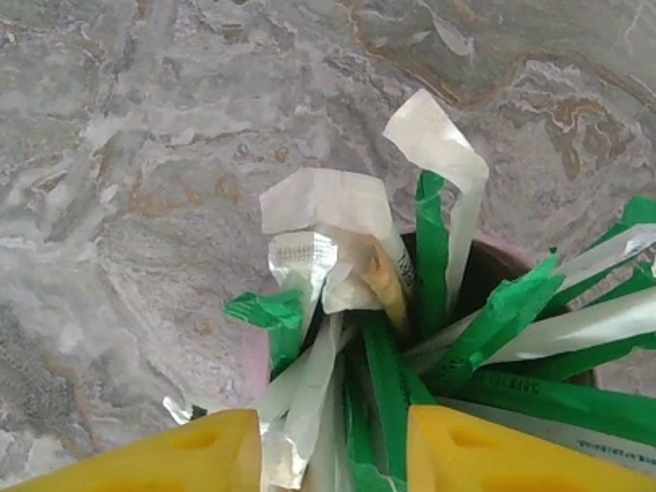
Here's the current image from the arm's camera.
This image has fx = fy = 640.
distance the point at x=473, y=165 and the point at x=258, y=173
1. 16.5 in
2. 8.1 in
2. 8.1 in
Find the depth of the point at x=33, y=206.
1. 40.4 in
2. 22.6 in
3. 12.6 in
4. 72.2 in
3. 12.6 in
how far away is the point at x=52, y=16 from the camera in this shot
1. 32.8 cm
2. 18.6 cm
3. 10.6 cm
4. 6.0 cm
1. 32.8 cm
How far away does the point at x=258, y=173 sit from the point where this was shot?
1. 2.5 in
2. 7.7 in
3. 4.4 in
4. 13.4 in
4. 13.4 in
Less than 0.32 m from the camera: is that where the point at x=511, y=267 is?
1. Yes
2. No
1. Yes
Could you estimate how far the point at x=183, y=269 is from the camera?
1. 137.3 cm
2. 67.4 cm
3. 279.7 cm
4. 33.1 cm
4. 33.1 cm
